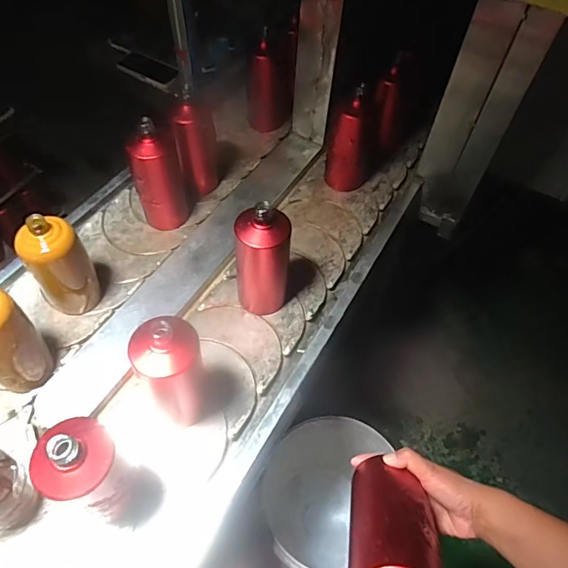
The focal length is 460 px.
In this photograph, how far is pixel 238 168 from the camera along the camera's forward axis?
974 millimetres

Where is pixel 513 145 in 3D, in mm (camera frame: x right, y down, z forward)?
(591, -356, 1196)

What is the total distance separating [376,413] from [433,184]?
0.714 m

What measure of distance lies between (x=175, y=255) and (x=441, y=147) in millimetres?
537

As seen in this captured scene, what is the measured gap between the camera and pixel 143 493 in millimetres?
607

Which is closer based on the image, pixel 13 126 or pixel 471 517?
pixel 471 517

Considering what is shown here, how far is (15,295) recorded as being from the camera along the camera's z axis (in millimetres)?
764

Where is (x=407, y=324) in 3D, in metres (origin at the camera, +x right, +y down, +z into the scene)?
(0.387, 0.127, 1.458)

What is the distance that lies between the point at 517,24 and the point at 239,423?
70.2 cm

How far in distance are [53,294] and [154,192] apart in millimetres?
234

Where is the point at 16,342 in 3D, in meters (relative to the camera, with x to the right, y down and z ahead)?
(-0.360, 0.079, 0.627)

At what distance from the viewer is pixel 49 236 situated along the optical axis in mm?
651

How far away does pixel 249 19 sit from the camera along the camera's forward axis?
4.492 ft

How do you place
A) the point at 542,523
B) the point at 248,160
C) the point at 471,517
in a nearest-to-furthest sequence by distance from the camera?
the point at 542,523
the point at 471,517
the point at 248,160

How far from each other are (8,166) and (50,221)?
0.948 metres

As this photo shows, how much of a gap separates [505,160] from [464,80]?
0.547 meters

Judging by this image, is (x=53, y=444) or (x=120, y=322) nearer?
(x=53, y=444)

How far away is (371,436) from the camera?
101.0 centimetres

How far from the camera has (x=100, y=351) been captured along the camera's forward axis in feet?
2.349

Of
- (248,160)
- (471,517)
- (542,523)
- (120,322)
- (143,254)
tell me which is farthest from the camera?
(248,160)

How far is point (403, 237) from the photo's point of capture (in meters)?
1.456

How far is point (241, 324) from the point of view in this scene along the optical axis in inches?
29.99
